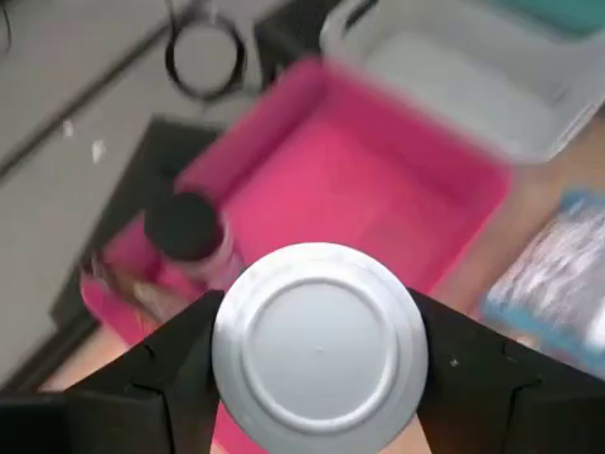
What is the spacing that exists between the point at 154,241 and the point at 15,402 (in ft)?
0.66

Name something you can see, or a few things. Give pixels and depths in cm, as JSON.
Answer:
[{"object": "dark cap", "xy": [187, 240], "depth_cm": 22.4}]

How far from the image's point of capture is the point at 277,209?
35.2cm

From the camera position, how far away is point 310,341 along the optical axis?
79mm

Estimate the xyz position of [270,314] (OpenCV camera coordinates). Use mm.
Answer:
(-7, 17, 81)

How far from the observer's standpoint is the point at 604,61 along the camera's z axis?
1.037 feet

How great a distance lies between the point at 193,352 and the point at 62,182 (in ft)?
4.96

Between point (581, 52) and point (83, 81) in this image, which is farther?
point (83, 81)

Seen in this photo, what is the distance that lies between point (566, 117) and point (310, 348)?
353 mm

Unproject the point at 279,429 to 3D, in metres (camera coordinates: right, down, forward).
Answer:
(-0.004, 0.038, 0.076)

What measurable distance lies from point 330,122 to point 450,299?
182mm

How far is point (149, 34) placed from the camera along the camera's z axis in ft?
5.22

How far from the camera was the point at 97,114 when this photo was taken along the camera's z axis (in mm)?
1448

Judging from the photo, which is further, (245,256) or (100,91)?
(100,91)

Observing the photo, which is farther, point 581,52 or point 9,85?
point 9,85

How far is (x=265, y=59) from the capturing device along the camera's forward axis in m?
0.83

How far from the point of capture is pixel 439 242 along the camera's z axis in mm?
336

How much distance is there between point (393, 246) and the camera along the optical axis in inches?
13.23
